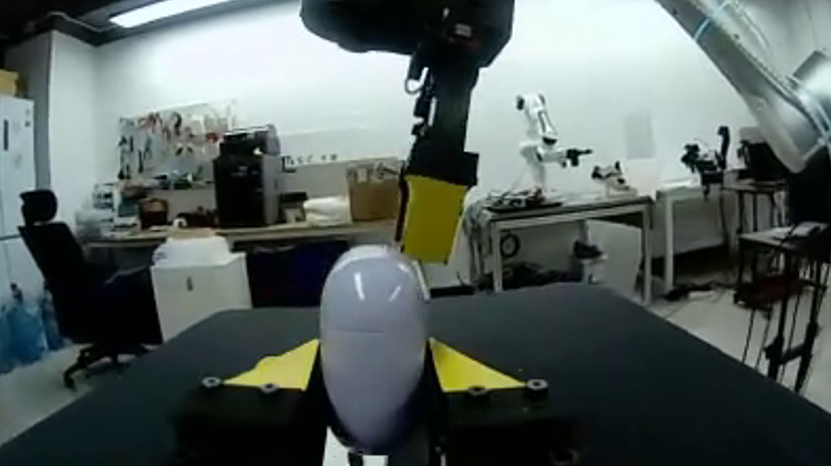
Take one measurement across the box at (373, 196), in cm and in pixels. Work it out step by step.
Physical size ≈ 31.4 cm
Edge pixels: (371, 166), (376, 220)
Size in pixels = √((376 − 371)² + (220 − 166)²) = 54 px
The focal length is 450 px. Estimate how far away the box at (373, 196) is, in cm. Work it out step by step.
Depth = focal length × physical size / size in pixels = 450 × 31.4 / 54 = 261.7 cm
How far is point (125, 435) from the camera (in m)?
0.310
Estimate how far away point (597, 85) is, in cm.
306.3
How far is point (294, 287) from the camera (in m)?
2.859
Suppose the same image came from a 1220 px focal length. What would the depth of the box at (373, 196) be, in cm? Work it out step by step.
Depth = focal length × physical size / size in pixels = 1220 × 31.4 / 54 = 709.4 cm
